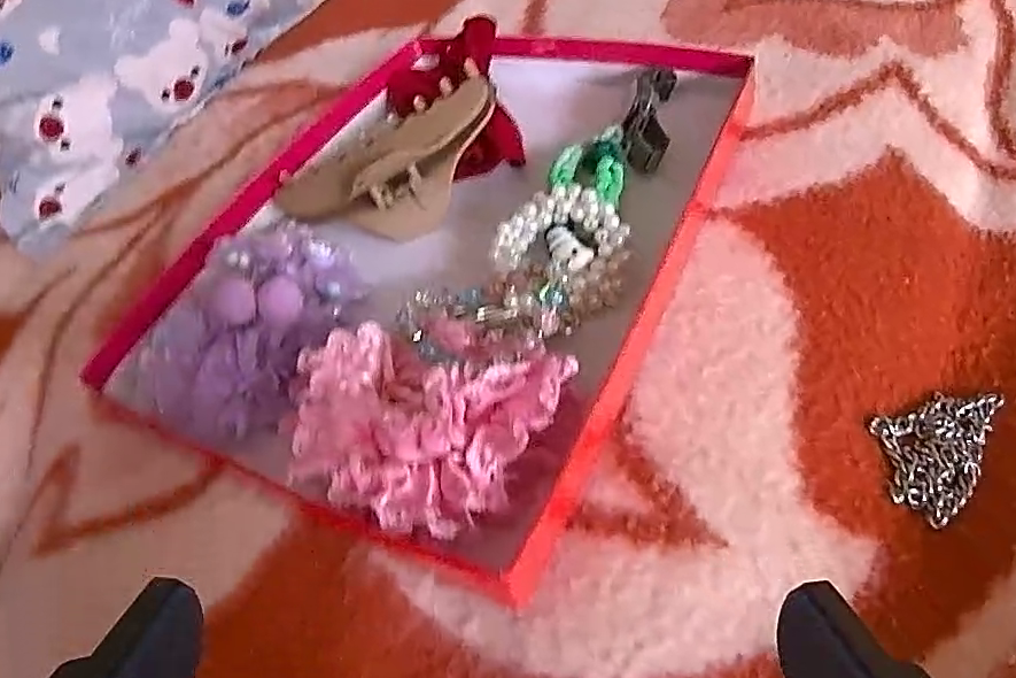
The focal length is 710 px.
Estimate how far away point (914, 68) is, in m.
0.311
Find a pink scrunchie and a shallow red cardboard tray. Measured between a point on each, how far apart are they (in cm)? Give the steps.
Pink scrunchie: at (410, 441), depth ≈ 19.9 cm
Shallow red cardboard tray: at (512, 580), depth ≈ 18.1 cm
Difference across the image ≈ 4.5 cm
Depth difference = 19.9 - 18.1 = 1.8 cm
Total distance = sqrt(difference across the image^2 + depth difference^2) = sqrt(4.5^2 + 1.8^2) = 4.8 cm
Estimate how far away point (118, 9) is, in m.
0.393
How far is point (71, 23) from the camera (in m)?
0.380
